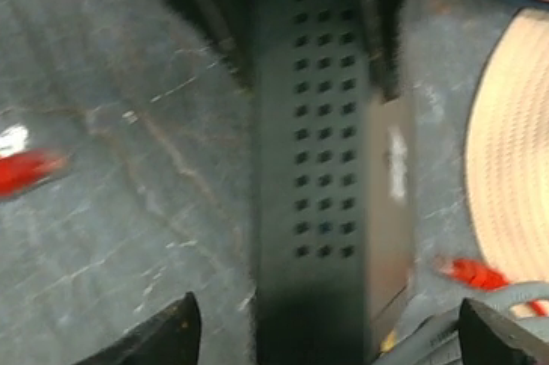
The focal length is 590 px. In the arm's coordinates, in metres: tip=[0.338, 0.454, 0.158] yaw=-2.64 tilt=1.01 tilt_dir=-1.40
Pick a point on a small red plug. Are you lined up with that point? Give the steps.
Small red plug: pixel (2, 175)
Going straight down, the gripper lands at: (329, 316)
Error right in the image ≈ -0.079 m
Error up in the image ≈ 0.051 m
Image right, in the arm's axes = (cos(yaw), sin(yaw)) = (cos(-2.64), sin(-2.64)) = (-0.877, -0.481)
Image up, in the arm's axes = (-sin(yaw), cos(yaw)) = (0.481, -0.877)
Move = error right × image right + error up × image up = -0.079 × (-0.877, -0.481) + 0.051 × (0.481, -0.877) = (0.094, -0.007) m
New position = tip + move = (0.338, 0.454) + (0.094, -0.007) = (0.432, 0.447) m
Distance to move = √(0.094² + (-0.007)²) = 0.094 m
Lined up (within 0.02 m)? 0.094 ≥ 0.02, so no
